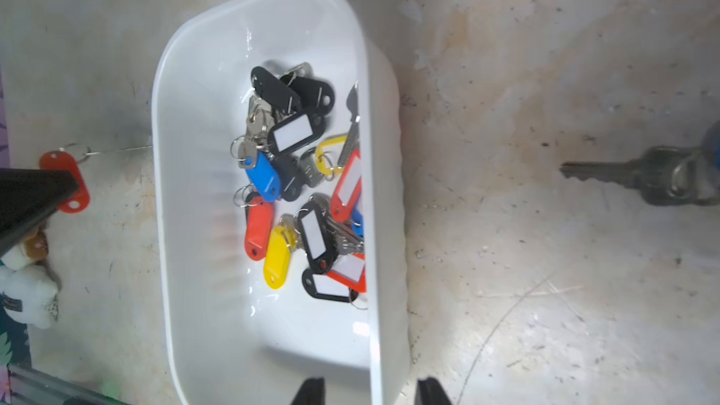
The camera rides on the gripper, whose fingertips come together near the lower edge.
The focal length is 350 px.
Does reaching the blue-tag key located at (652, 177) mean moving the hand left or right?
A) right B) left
A) right
